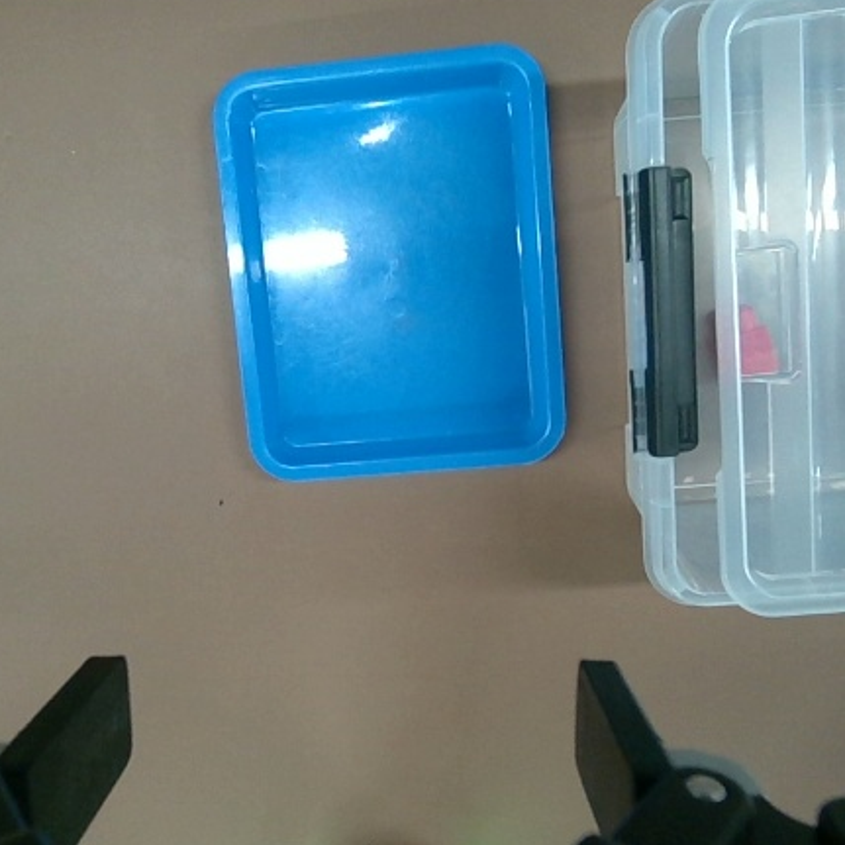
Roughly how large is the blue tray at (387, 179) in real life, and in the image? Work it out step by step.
Physical size ≈ 33.1 cm
Opposite edges: (375, 59), (412, 471)
Apparent size = √((412 - 375)² + (471 - 59)²) = 414 px
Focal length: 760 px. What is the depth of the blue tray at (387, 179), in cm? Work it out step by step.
Depth = focal length · physical size / apparent size = 760 · 33.1 / 414 = 60.8 cm
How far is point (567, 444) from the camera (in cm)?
65.8
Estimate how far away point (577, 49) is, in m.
0.611
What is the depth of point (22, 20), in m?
0.626
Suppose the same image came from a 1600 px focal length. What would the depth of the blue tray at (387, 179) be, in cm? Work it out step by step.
Depth = focal length · physical size / apparent size = 1600 · 33.1 / 414 = 127.9 cm
